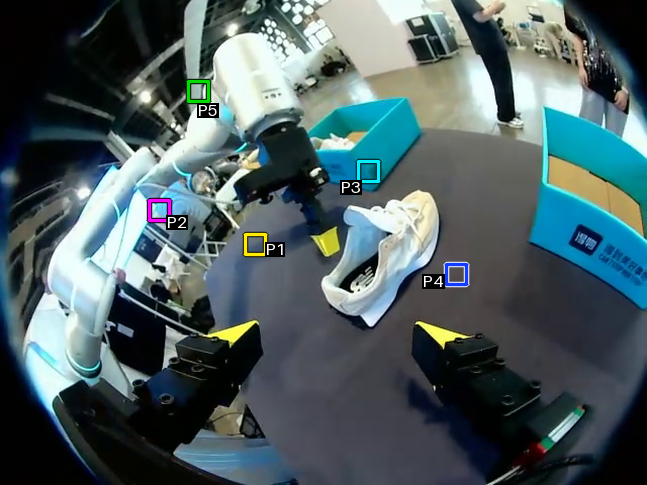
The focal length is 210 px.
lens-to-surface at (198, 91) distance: 3.58 metres
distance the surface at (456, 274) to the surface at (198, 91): 6.64 metres
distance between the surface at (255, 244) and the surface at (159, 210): 2.88 metres
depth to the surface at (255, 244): 0.76 metres
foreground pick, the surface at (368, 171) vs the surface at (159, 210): the surface at (368, 171)
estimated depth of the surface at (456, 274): 0.33 metres
